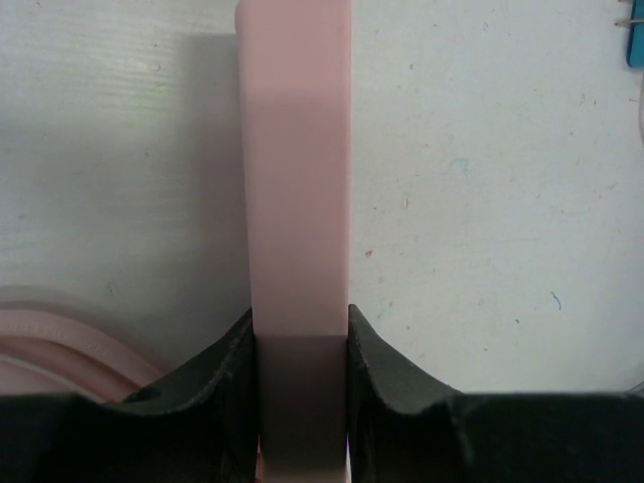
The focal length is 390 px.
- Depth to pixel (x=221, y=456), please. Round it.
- The depth is 6 cm.
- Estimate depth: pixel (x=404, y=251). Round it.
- About 19 cm from the camera.
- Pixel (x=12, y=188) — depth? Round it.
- Depth: 10 cm.
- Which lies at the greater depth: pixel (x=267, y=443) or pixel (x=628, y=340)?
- Farther: pixel (x=628, y=340)
